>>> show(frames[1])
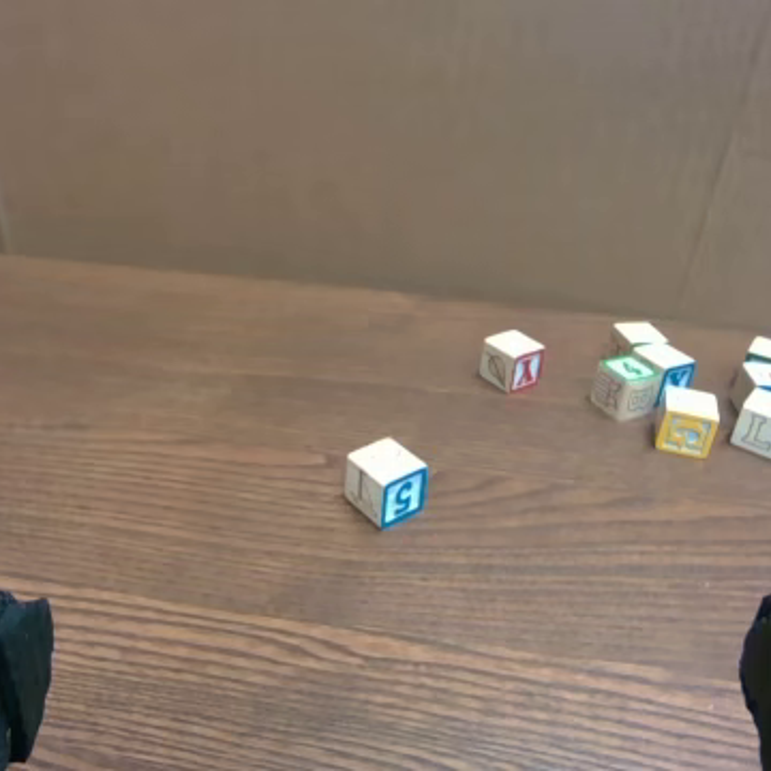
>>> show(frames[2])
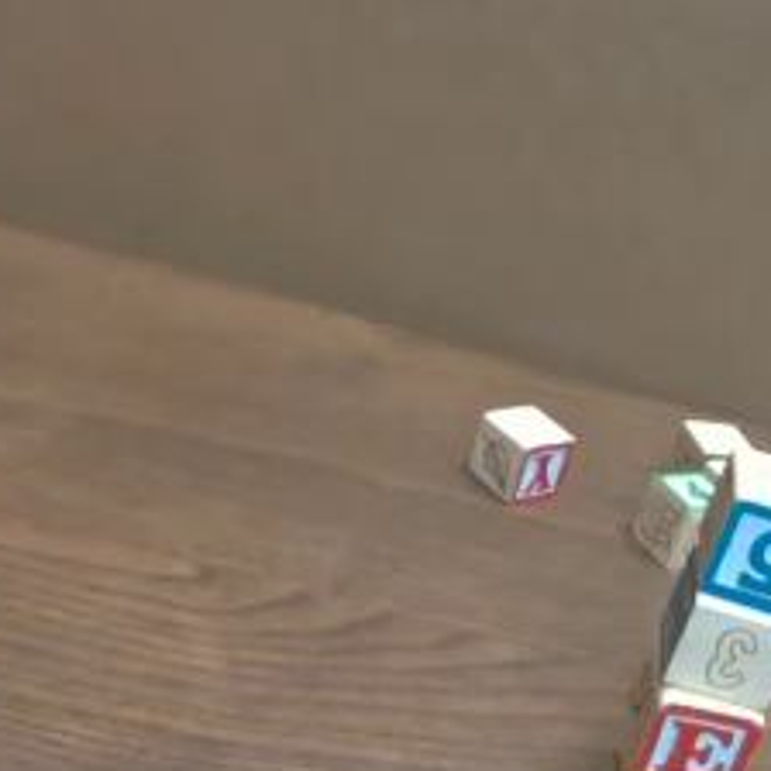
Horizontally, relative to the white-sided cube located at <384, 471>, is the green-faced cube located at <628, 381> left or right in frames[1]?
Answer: right
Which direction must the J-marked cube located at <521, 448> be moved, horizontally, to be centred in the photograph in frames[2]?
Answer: left
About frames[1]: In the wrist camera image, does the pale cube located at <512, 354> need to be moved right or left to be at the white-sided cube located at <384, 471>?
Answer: left
